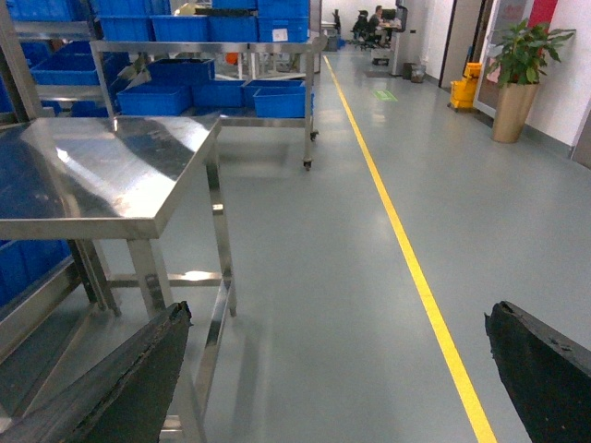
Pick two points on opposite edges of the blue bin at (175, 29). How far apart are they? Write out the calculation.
Physical size ~ 34.5 cm
Edges: (154, 29), (207, 29)
Apparent size = 207 - 154 = 53 px
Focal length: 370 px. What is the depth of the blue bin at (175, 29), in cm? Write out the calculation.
Distance = focal length * physical size / apparent size = 370 * 34.5 / 53 = 240.8 cm
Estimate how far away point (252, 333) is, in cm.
141.9
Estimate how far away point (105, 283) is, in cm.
138.6
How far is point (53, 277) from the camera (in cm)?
126.6
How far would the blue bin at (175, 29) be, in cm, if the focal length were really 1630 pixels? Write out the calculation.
Distance = focal length * physical size / apparent size = 1630 * 34.5 / 53 = 1061.0 cm
